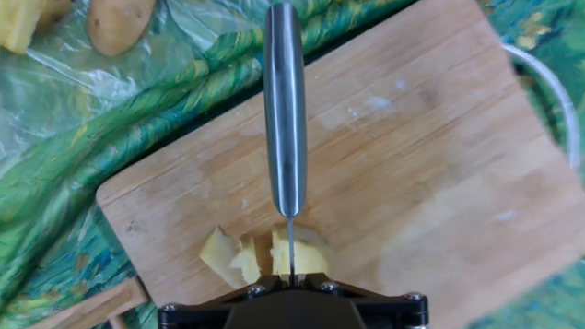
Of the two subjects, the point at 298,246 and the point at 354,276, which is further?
the point at 354,276

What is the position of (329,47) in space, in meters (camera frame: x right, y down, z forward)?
(0.028, -0.088, 0.316)

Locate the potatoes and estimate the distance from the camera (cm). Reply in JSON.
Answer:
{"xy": [282, 253], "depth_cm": 29.6}

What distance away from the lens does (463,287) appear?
311 mm

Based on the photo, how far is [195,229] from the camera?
1.039ft

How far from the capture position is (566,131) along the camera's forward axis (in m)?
0.322

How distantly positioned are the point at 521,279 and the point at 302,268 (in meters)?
0.167

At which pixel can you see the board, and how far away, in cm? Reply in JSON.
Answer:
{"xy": [422, 165], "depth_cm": 31.2}

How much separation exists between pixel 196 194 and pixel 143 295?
8.9cm

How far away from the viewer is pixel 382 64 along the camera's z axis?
31.2 cm

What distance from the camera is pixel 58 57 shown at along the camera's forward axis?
0.333 meters

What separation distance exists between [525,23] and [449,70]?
0.076 metres

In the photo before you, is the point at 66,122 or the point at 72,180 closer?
the point at 72,180

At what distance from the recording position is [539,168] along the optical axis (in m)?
0.310

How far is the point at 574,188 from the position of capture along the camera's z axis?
31.0 cm

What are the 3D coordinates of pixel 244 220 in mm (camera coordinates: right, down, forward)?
(-36, 43, 316)

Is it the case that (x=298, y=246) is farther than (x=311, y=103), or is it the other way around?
(x=311, y=103)

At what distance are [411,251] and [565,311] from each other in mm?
134

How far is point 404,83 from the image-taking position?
1.025ft

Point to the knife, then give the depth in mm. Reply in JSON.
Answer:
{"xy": [285, 109], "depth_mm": 153}
